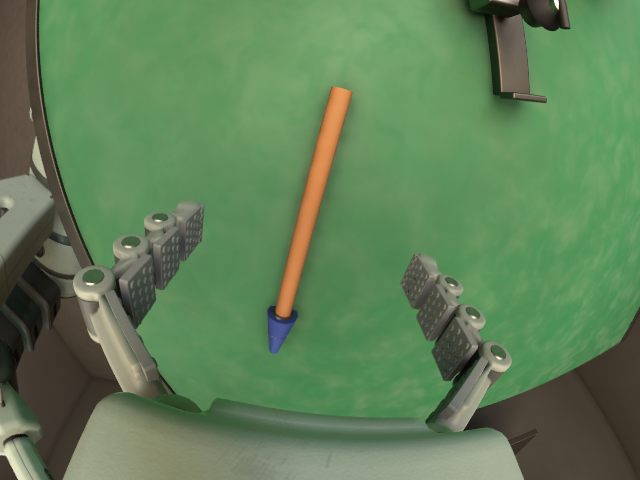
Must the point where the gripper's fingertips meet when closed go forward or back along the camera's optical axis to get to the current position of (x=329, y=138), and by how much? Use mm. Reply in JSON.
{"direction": "forward", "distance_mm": 44}

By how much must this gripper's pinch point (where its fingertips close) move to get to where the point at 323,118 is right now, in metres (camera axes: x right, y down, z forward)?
(0.009, -0.092, 0.043)

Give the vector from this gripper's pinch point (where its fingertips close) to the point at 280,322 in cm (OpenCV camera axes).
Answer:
(-3.2, 7.6, 11.2)

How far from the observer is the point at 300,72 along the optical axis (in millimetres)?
184

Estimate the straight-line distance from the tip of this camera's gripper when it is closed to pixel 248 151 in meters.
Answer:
0.108

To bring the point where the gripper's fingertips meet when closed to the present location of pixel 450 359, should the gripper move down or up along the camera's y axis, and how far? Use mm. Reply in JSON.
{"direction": "down", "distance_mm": 45}

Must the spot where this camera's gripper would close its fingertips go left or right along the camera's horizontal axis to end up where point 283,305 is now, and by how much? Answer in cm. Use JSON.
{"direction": "left", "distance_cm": 2.8}

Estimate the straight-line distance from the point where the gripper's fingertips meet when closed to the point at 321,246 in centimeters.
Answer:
10.1

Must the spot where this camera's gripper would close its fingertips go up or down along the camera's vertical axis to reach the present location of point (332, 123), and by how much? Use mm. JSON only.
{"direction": "up", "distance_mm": 86}

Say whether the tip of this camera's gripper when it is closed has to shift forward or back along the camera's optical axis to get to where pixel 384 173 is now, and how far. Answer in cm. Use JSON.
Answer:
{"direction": "forward", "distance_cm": 7.1}

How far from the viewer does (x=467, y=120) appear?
0.654ft

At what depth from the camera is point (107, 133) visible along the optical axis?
7.66 inches

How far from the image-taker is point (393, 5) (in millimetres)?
158

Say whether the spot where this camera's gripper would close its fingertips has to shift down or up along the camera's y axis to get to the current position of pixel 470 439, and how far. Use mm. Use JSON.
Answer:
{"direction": "down", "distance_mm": 36}

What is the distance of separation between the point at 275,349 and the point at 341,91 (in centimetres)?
25.8

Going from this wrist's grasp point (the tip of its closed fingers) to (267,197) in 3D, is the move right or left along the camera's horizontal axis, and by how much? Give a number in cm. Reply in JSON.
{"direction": "left", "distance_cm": 3.7}

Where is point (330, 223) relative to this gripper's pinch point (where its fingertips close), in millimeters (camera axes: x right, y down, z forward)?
(15, -18, 91)

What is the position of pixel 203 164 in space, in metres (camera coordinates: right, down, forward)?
(-0.096, -0.062, 0.214)
